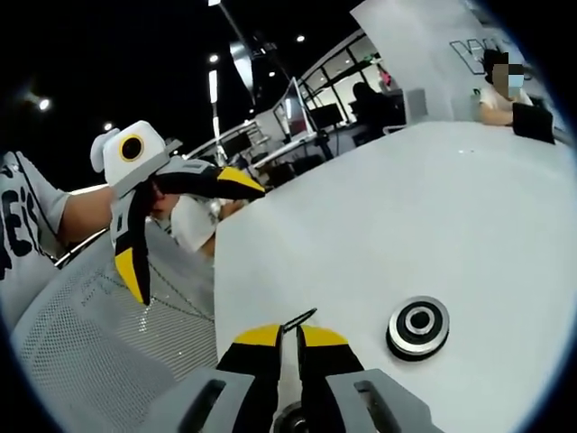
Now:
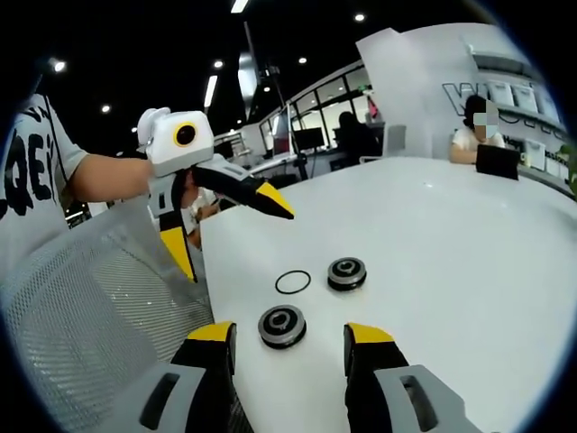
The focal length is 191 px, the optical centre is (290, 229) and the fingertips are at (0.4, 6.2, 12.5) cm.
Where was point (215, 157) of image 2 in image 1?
[172, 159]
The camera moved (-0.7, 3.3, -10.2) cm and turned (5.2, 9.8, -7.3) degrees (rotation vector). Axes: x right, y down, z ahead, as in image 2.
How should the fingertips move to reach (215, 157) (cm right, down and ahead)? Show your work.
Same point in image 1: (172, 159)
Lens distortion: large, but it mostly cancels out here
Corrected for the turn = (172, 159) rotated by (-5.2, -9.8, 7.3) degrees = (137, 153)
Parallax in x = 137 - 215 = -78 px
Pixels from centre = 137 - 290 = -153 px
Depth = (focal length · move right - pixels from centre · move ahead) / parallax = (191 · (-0.7) - (-153) · (-10.2)) / (-78) = (-133.7 - 1560.6) / (-78) = -1694.3 / (-78) = 21.7 cm
Right of the camera ≈ -9.6 cm
Down from the camera ≈ -9.1 cm
From the fingertips = (right, down, depth) - fingertips = (-9.6, -9.1, 21.7) - (0.4, 6.2, 12.5) = (-10.0, -15.3, 9.2) cm
Between the fingers? no
